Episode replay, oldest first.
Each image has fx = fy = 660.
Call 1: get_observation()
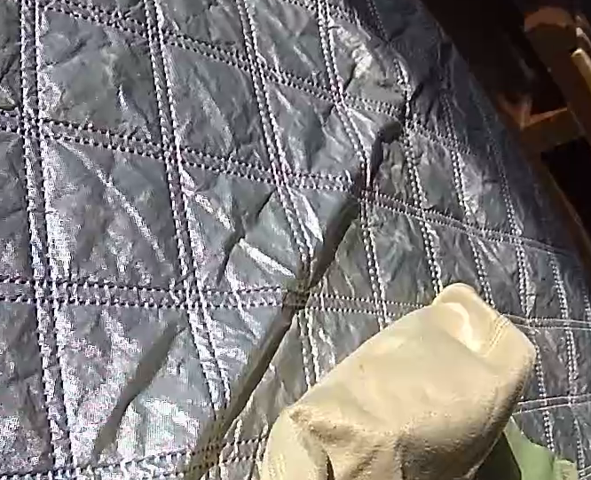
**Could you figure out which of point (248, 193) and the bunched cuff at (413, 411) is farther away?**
point (248, 193)

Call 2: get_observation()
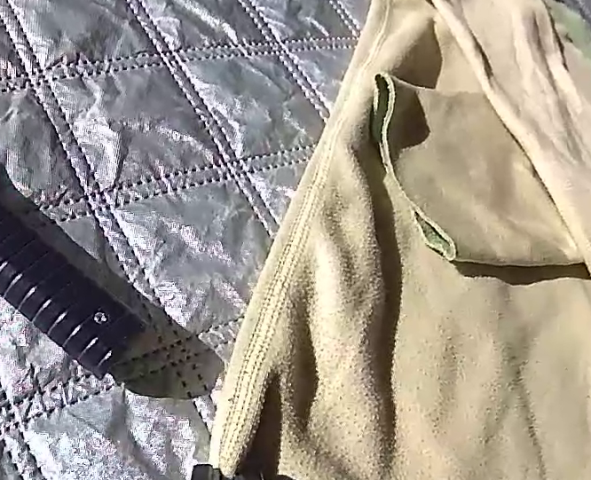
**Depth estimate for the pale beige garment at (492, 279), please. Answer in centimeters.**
~24.2 cm

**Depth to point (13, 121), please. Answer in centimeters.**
~18.4 cm

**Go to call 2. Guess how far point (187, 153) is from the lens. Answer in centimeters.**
~21.2 cm

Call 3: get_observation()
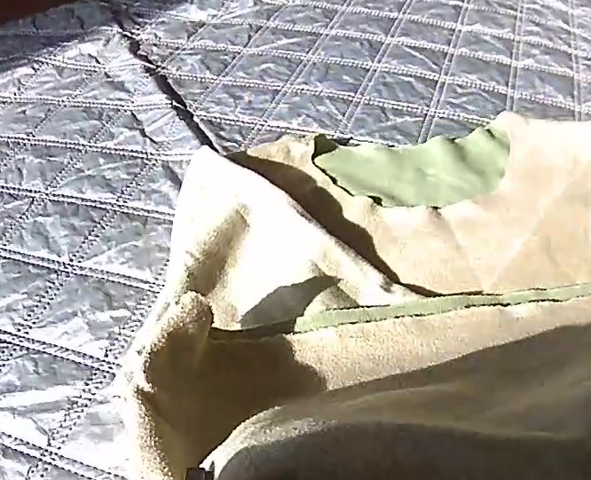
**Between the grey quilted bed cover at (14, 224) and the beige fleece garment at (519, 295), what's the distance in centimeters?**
~27.5 cm

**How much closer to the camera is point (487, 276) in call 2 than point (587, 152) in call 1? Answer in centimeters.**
64.5 cm

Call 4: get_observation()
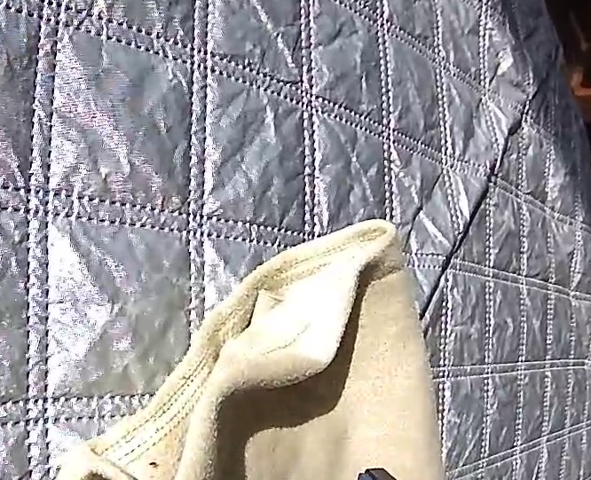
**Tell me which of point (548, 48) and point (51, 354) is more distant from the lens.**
point (548, 48)

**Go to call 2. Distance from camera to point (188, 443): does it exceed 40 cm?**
nope

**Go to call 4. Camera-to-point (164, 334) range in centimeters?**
~17.5 cm

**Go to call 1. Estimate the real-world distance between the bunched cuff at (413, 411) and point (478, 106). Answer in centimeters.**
~27.6 cm

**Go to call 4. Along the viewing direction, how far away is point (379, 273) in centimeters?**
~18.8 cm

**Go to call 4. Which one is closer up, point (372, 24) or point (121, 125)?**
point (121, 125)

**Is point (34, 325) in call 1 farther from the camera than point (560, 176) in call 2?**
nope

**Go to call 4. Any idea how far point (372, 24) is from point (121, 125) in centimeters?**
~14.1 cm

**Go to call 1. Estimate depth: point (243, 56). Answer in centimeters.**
~26.4 cm

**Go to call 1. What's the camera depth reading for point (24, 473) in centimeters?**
~14.5 cm

